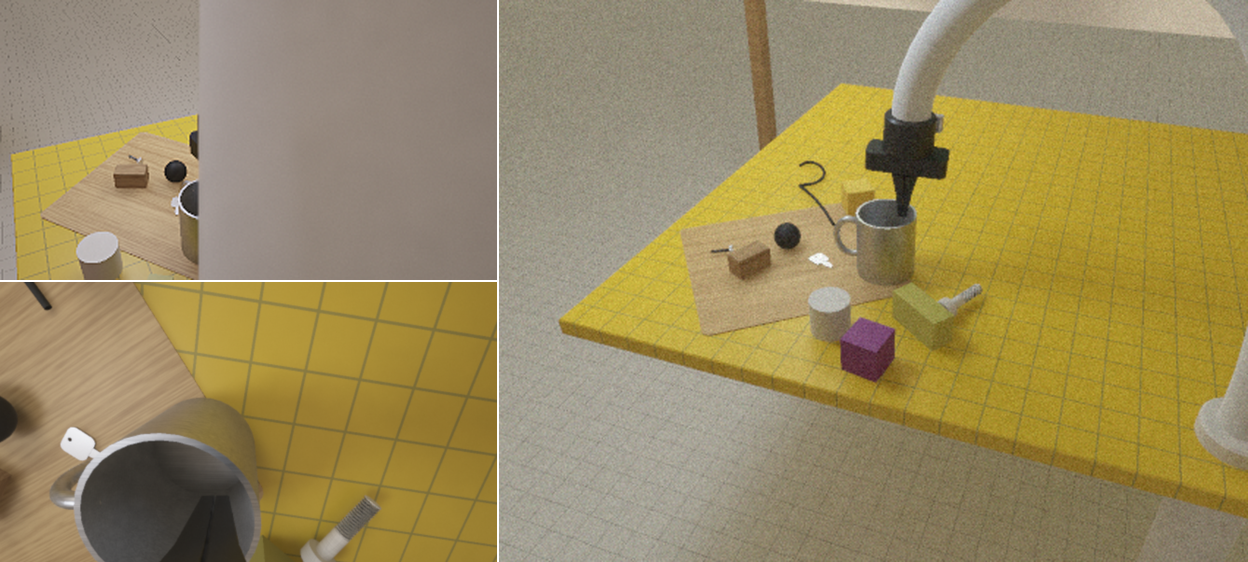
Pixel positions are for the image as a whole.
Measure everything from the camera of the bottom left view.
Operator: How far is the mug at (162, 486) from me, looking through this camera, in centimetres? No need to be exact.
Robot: The camera sees the mug at (162, 486) at a depth of 20cm.
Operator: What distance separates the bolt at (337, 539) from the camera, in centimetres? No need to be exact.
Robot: The distance from the camera to the bolt at (337, 539) is 21cm.
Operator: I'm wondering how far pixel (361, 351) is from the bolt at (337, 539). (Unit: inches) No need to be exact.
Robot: The distance separating the bolt at (337, 539) and pixel (361, 351) is roughly 6in.
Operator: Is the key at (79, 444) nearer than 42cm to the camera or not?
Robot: yes
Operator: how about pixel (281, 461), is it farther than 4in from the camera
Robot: yes
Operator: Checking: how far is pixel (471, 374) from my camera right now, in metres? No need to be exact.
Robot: The depth of pixel (471, 374) is 0.20m.
